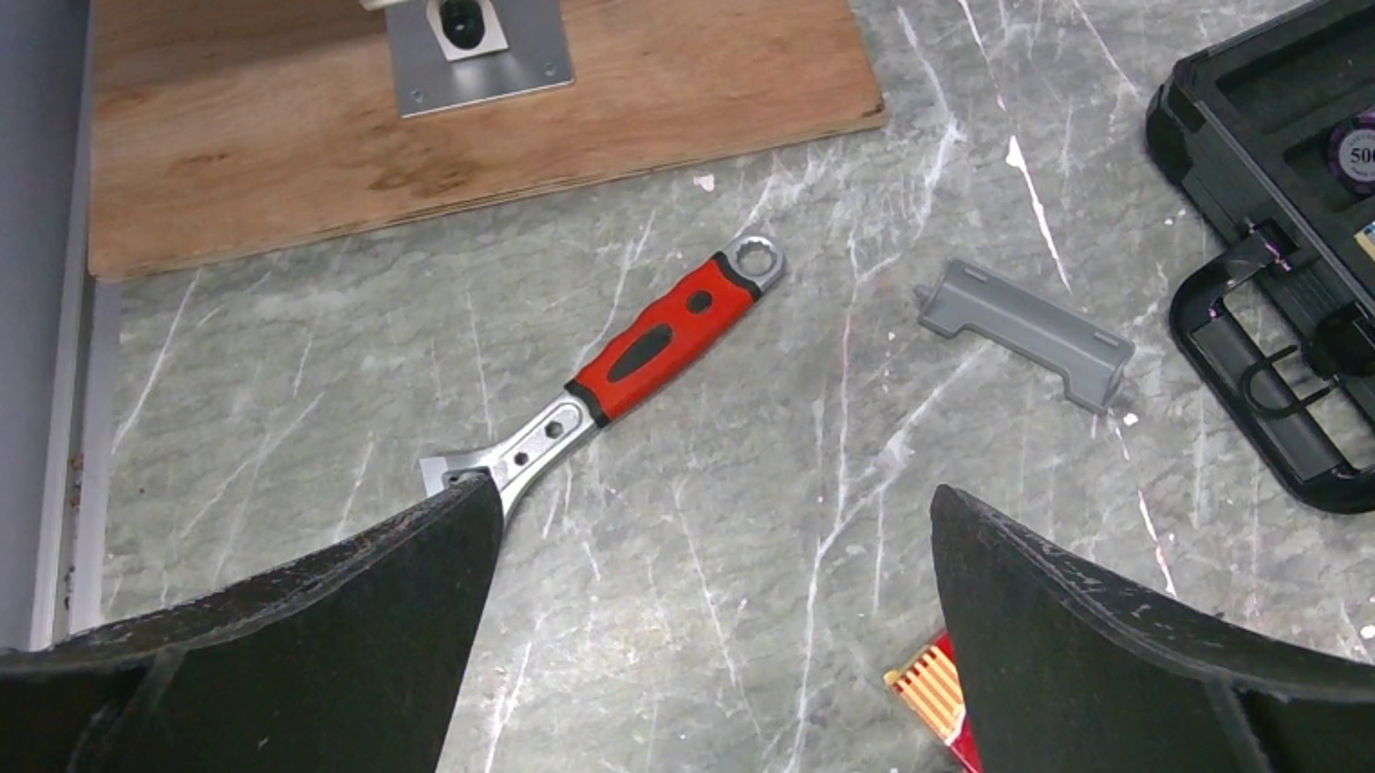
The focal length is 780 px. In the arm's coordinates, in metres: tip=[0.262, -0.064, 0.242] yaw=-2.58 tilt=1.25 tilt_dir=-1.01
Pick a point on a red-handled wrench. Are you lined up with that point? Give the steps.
Red-handled wrench: pixel (658, 342)
Where the gripper would land if it went straight down: (724, 622)
Offset right in the picture ≈ -0.036 m
Offset up in the picture ≈ 0.134 m
Picture right, in the arm's axes = (cos(yaw), sin(yaw)) = (cos(-2.58), sin(-2.58)) = (-0.846, -0.533)
Picture up, in the arm's axes = (-sin(yaw), cos(yaw)) = (0.533, -0.846)
Move = offset right × picture right + offset up × picture up = -0.036 × (-0.846, -0.533) + 0.134 × (0.533, -0.846) = (0.102, -0.094) m
Target = tip + move = (0.262, -0.064) + (0.102, -0.094) = (0.364, -0.158) m
Length of the move = √(0.102² + (-0.094)²) = 0.139 m
Lined up (within 0.02 m)? 0.139 ≥ 0.02, so no
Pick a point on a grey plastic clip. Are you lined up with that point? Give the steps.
Grey plastic clip: pixel (1028, 329)
Where the gripper would land if it went straight down: (724, 622)
Offset right in the picture ≈ 0.153 m
Offset up in the picture ≈ 0.148 m
Picture right, in the arm's axes = (cos(yaw), sin(yaw)) = (cos(-2.58), sin(-2.58)) = (-0.846, -0.533)
Picture up, in the arm's axes = (-sin(yaw), cos(yaw)) = (0.533, -0.846)
Move = offset right × picture right + offset up × picture up = 0.153 × (-0.846, -0.533) + 0.148 × (0.533, -0.846) = (-0.051, -0.207) m
Target = tip + move = (0.262, -0.064) + (-0.051, -0.207) = (0.211, -0.271) m
Length of the move = √((-0.051)² + (-0.207)²) = 0.213 m
Lined up (within 0.02 m)? 0.213 ≥ 0.02, so no
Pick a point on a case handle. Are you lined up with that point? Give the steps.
Case handle: pixel (1283, 454)
Where the gripper would land if it went straight down: (724, 622)
Offset right in the picture ≈ 0.269 m
Offset up in the picture ≈ 0.080 m
Picture right, in the arm's axes = (cos(yaw), sin(yaw)) = (cos(-2.58), sin(-2.58)) = (-0.846, -0.533)
Picture up, in the arm's axes = (-sin(yaw), cos(yaw)) = (0.533, -0.846)
Move = offset right × picture right + offset up × picture up = 0.269 × (-0.846, -0.533) + 0.080 × (0.533, -0.846) = (-0.185, -0.211) m
Target = tip + move = (0.262, -0.064) + (-0.185, -0.211) = (0.077, -0.275) m
Length of the move = √((-0.185)² + (-0.211)²) = 0.281 m
Lined up (within 0.02 m)? 0.281 ≥ 0.02, so no
